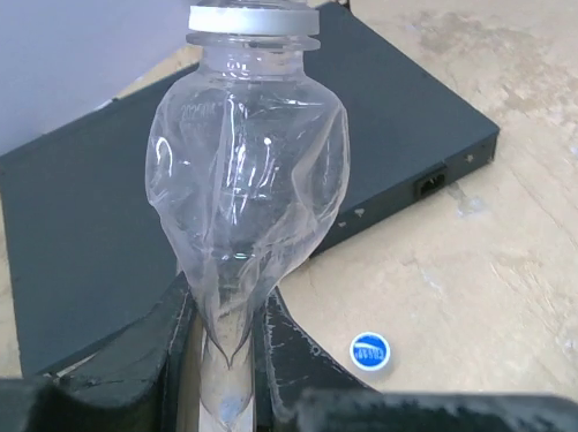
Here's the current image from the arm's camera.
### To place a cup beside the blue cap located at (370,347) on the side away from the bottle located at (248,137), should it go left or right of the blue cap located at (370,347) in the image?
right

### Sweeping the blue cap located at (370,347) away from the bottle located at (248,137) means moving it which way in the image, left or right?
right

